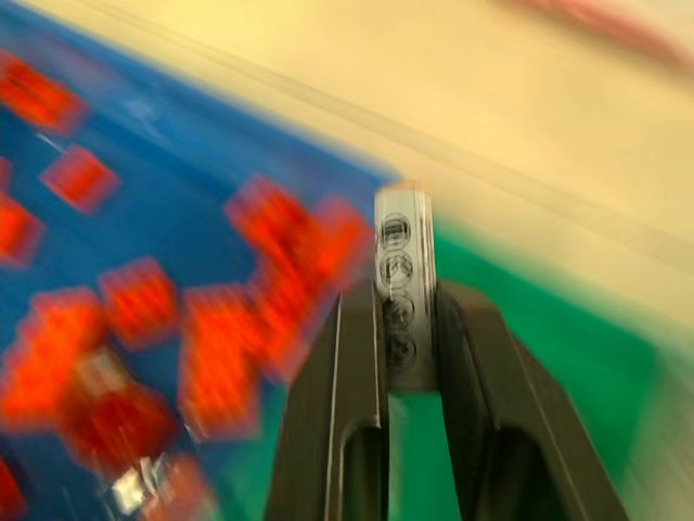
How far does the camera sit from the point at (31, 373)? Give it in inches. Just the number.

7.8

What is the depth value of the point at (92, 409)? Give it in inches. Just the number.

7.5

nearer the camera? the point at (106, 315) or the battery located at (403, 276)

battery located at (403, 276)

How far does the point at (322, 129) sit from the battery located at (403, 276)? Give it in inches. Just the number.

8.1

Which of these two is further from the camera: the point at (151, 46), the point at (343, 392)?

point at (151, 46)

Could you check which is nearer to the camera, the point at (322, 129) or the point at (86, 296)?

point at (86, 296)

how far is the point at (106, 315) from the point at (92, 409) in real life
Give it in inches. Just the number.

1.8

